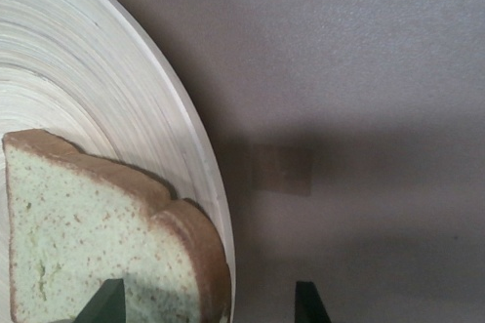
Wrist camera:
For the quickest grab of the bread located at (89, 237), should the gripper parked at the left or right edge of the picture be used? left
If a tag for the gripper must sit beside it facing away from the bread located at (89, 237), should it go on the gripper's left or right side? right
